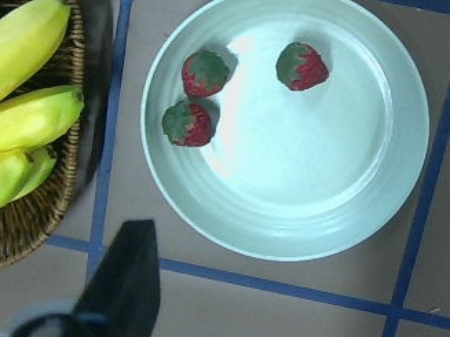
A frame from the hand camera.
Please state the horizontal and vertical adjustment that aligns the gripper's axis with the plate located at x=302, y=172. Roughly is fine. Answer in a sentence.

Move the gripper 2 centimeters left and 9 centimeters down.

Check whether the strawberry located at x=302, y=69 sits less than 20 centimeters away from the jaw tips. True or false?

False.

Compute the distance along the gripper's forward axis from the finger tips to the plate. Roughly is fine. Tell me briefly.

29 centimeters.

